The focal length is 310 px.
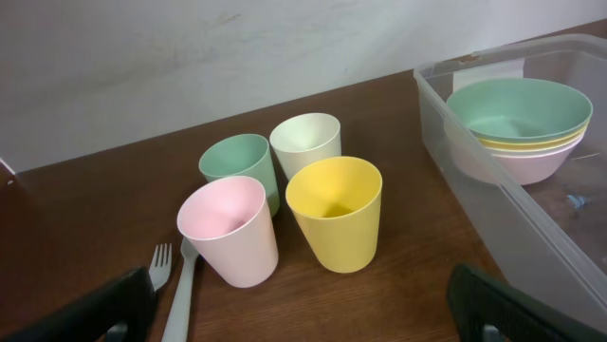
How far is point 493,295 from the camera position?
74 millimetres

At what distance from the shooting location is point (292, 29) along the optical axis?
1.811 ft

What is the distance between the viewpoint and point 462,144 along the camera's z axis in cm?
25.8

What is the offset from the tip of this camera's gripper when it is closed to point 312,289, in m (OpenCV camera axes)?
(0.007, 0.071, 0.180)

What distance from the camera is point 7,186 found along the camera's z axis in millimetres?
601

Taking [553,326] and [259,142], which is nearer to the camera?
[553,326]

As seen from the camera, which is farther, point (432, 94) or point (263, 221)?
point (432, 94)

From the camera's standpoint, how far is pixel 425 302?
0.243 meters

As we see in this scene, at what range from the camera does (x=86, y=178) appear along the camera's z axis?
0.554 m

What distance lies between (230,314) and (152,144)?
0.443 meters

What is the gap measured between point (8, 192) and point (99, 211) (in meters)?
0.289

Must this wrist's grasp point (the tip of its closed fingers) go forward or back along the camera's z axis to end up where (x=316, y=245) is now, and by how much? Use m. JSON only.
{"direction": "forward", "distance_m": 0.163}

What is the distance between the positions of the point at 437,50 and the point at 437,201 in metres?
0.401

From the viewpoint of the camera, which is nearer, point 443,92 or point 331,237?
point 331,237

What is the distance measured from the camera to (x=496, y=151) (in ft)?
0.925

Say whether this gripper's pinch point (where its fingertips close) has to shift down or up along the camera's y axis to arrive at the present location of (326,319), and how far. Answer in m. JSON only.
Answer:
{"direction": "down", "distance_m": 0.087}

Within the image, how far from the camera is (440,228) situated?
0.296m

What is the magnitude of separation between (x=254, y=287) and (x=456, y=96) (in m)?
0.295

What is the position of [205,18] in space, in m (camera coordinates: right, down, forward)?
(-0.173, -0.265, 0.530)

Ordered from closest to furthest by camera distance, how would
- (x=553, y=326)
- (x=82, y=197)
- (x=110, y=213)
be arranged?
(x=553, y=326) → (x=110, y=213) → (x=82, y=197)

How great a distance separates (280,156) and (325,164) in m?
0.067

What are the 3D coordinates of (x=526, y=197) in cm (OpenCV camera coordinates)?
(13.5, 1.5, 18.6)

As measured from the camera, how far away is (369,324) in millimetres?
239

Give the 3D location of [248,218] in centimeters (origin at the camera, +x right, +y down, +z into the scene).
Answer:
(-5.7, 4.7, 30.5)

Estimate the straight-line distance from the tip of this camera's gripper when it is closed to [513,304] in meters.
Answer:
0.055

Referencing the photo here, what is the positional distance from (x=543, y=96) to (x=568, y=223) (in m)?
0.141

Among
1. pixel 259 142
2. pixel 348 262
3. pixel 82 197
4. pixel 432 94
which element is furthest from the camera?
pixel 82 197
